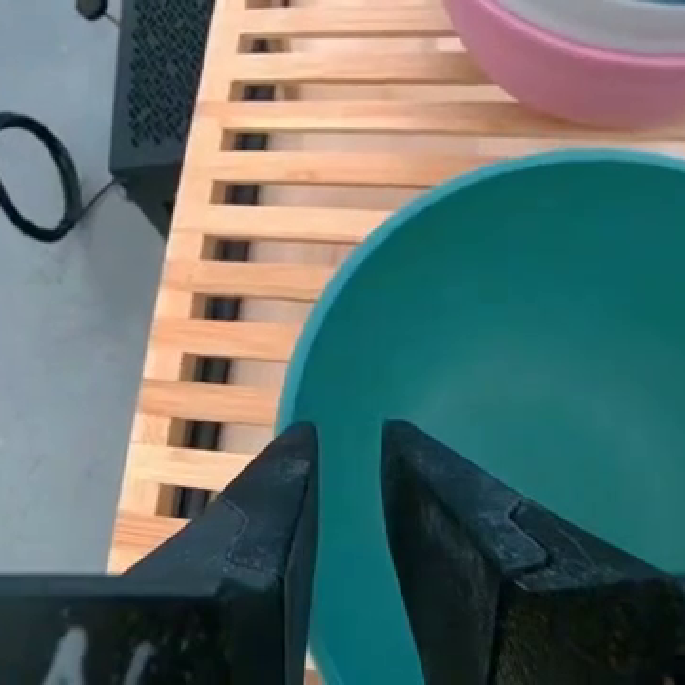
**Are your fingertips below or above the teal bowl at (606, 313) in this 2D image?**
Below.

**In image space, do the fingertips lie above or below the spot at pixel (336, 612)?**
Above.

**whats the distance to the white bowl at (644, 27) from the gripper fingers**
Around 15 centimetres.

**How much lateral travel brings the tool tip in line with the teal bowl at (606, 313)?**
8 centimetres right.

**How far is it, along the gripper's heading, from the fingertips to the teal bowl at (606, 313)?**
Around 7 centimetres.

